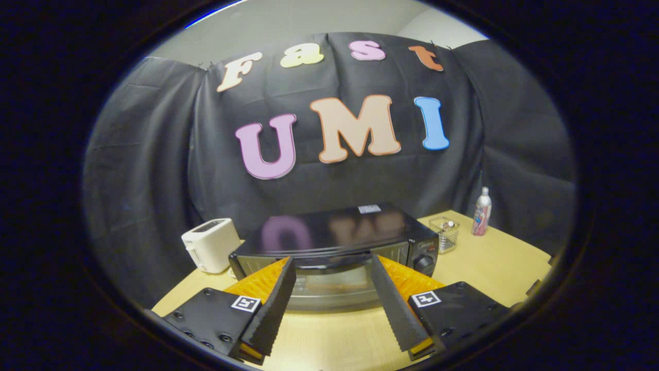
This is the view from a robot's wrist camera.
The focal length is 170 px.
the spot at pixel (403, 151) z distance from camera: 0.663m
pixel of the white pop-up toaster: (210, 251)
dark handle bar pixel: (334, 258)
